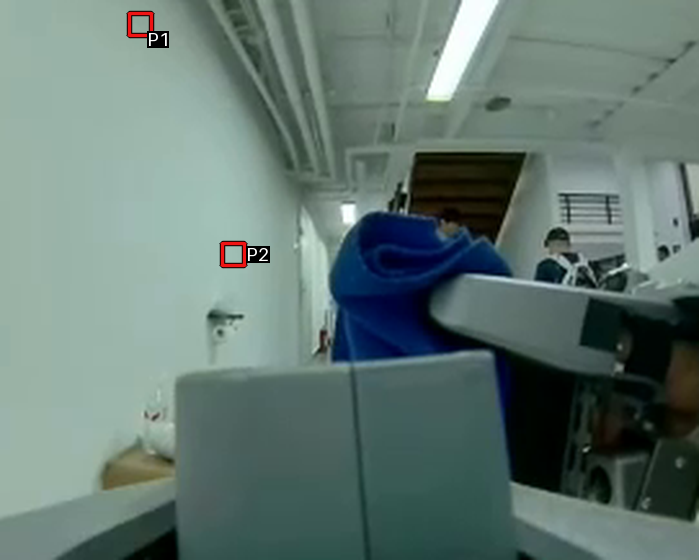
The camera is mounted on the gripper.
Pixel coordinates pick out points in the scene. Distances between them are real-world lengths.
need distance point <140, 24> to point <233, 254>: about 4.3 feet
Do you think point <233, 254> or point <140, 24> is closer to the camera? point <140, 24>
